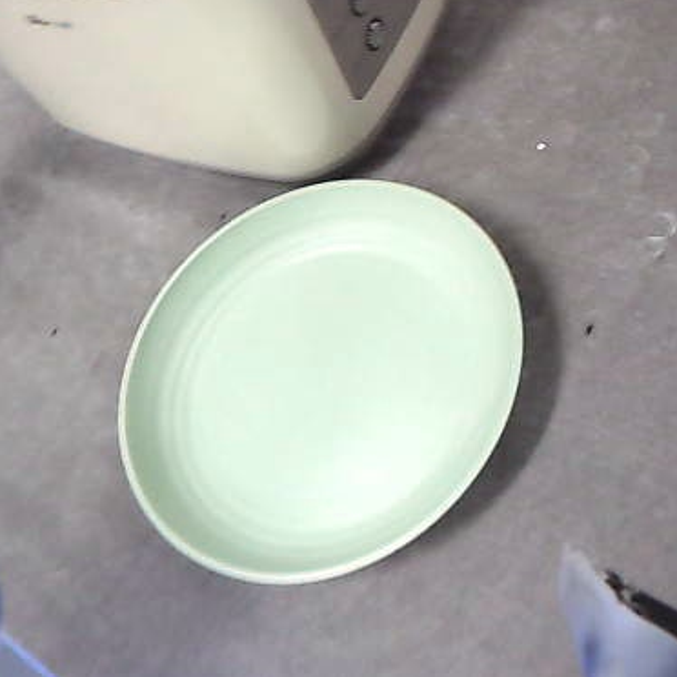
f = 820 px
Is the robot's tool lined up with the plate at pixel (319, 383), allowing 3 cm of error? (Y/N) N
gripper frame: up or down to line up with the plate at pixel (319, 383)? Move down.
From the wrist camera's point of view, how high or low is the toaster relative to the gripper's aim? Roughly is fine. A correction of 8 cm up.
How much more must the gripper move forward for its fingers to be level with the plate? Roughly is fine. About 26 cm along the axis.
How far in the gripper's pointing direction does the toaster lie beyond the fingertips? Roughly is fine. Roughly 28 cm.
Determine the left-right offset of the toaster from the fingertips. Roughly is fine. That's 4 cm left.
